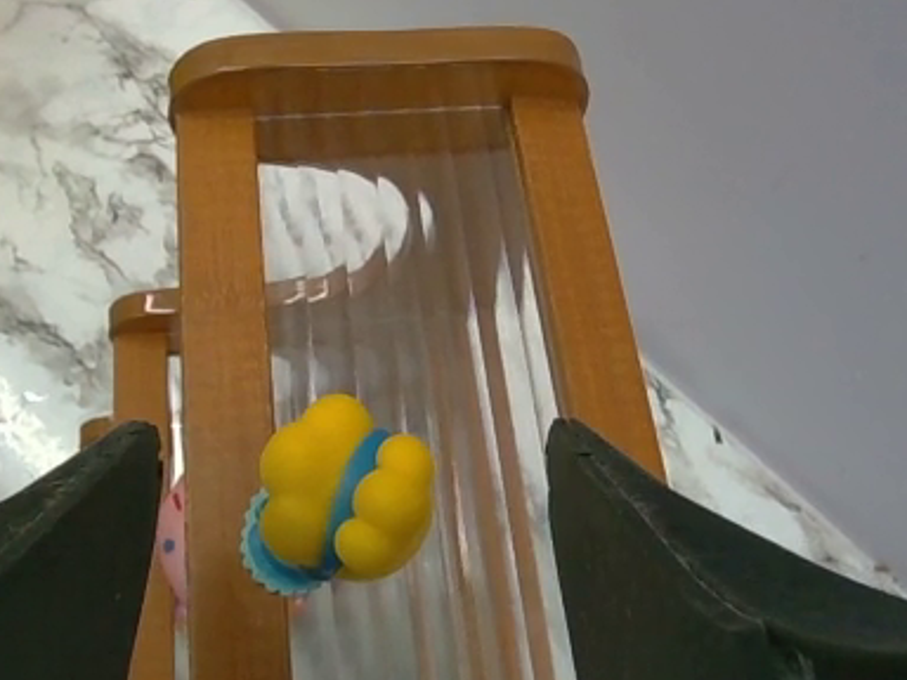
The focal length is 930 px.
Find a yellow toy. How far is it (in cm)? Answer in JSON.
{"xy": [343, 508], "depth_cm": 14.7}
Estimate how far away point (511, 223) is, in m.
0.24
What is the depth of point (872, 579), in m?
0.50
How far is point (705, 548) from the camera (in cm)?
9.0
